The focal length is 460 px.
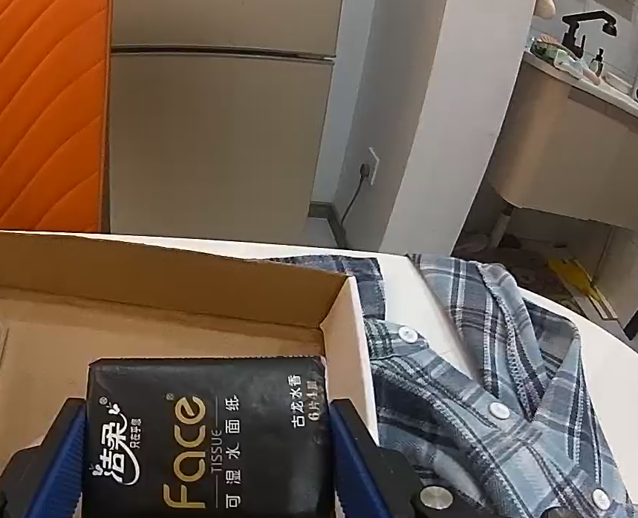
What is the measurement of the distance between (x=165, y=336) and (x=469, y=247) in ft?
5.456

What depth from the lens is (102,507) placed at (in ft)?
0.280

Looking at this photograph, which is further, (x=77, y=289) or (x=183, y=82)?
(x=183, y=82)

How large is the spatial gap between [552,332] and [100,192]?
40.6cm

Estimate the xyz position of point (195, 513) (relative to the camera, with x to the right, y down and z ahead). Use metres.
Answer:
(-0.026, 0.058, 0.090)

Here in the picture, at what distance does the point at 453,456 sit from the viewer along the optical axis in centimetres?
17.9

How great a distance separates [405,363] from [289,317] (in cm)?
7.0

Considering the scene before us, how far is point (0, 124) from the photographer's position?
387 mm

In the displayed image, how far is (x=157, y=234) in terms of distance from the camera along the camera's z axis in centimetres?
100.9

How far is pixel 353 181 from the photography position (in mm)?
1451

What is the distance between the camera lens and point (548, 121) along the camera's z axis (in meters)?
1.066

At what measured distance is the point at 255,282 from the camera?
222 millimetres

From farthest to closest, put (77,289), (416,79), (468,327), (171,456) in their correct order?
(416,79)
(468,327)
(77,289)
(171,456)

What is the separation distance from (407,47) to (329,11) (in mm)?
367

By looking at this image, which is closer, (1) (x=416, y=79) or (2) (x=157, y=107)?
(2) (x=157, y=107)

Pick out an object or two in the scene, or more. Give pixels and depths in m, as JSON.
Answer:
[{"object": "box", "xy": [136, 323], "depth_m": 0.217}, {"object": "black tissue pack", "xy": [210, 445], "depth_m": 0.099}]

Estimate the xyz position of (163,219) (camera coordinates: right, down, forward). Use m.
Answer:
(-0.348, -0.093, 0.989)

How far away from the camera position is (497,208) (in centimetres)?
172.8
